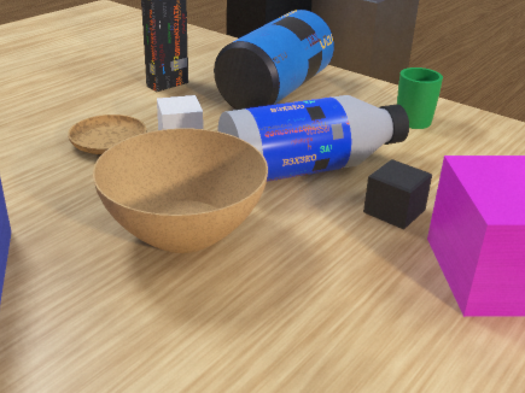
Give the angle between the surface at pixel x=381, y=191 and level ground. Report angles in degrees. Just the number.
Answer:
90
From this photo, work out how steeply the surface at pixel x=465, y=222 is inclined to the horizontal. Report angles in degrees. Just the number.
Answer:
90
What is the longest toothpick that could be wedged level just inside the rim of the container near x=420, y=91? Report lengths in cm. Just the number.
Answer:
3
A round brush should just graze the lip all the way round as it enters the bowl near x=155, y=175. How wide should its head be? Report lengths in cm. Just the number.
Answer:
10
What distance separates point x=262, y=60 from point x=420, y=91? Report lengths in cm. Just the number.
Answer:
13
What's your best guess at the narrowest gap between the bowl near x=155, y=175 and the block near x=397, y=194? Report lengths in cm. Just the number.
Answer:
7
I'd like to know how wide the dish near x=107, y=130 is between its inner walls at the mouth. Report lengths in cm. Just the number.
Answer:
6
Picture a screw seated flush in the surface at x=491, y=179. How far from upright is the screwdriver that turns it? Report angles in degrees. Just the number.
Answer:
0
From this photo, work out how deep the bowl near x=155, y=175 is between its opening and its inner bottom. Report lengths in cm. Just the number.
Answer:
4
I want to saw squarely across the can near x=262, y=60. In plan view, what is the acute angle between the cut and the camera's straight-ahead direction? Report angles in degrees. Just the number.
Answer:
61
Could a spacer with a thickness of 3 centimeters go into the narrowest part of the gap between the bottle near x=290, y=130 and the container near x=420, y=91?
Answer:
yes
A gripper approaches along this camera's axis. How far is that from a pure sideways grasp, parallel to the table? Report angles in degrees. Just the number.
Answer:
32
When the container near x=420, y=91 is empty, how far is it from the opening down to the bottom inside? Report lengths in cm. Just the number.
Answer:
4
